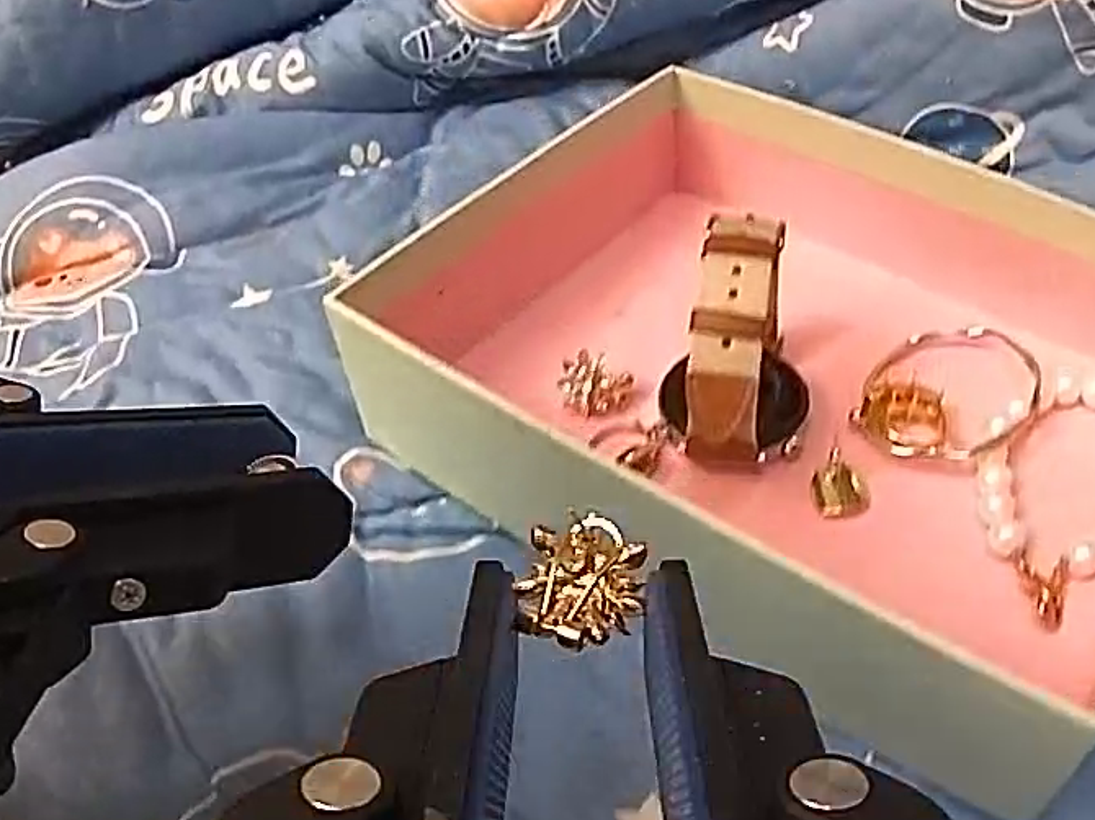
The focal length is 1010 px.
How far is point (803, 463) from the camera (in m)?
0.258
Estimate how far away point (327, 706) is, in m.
0.208
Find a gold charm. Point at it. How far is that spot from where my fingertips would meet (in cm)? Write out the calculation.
Where the fingertips would meet: pixel (583, 606), depth ~ 12.9 cm
Gold charm: pixel (581, 592), depth ~ 12.7 cm
Ahead = object depth - fingertip depth = 12.7 - 12.9 = -0.2 cm
Right of the fingertips ~ 0.0 cm
Down from the fingertips ~ -0.3 cm
Total distance = sqrt(ahead**2 + right**2 + down**2) = sqrt((-0.2)**2 + 0.0**2 + (-0.3)**2) = 0.4 cm
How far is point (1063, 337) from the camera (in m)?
0.277
